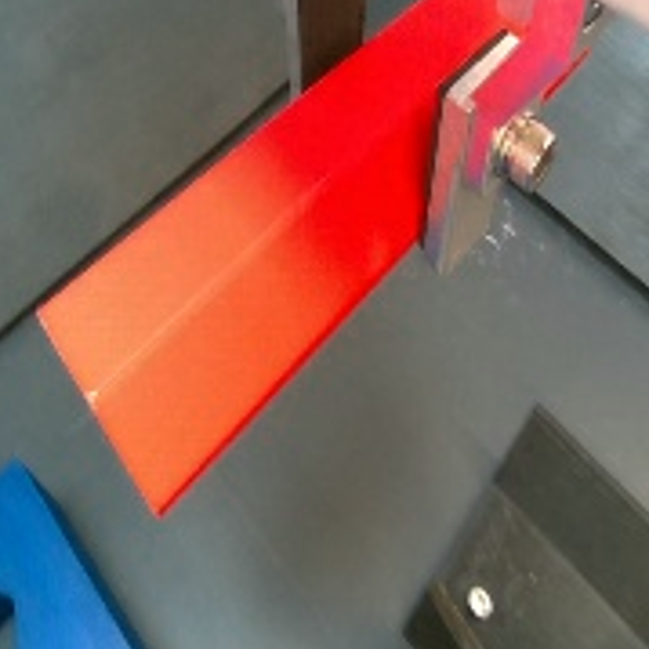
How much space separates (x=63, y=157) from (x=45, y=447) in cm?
12.9

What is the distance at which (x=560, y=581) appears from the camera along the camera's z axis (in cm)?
28.7

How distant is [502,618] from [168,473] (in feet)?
0.732

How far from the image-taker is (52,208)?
0.345 m

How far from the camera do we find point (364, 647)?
282 millimetres

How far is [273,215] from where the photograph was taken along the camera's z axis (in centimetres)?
11.3

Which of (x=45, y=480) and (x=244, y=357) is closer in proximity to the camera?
(x=244, y=357)

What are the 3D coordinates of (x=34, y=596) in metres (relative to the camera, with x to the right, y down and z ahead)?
(-0.119, 0.084, 0.241)

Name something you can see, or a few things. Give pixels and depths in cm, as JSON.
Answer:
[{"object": "board", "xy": [5, 632], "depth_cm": 27.8}, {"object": "fixture", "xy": [585, 596], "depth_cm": 28.5}]

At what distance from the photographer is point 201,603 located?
28.9 centimetres

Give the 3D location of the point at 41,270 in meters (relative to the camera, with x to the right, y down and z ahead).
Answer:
(-0.170, -0.025, 0.346)

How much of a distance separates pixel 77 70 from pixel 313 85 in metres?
0.258

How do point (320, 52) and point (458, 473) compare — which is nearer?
point (320, 52)

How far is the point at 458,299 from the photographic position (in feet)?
1.180

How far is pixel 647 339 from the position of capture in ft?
1.151

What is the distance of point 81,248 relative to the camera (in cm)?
35.7

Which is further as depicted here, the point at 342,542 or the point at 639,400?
the point at 639,400

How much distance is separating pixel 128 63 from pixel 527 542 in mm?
317
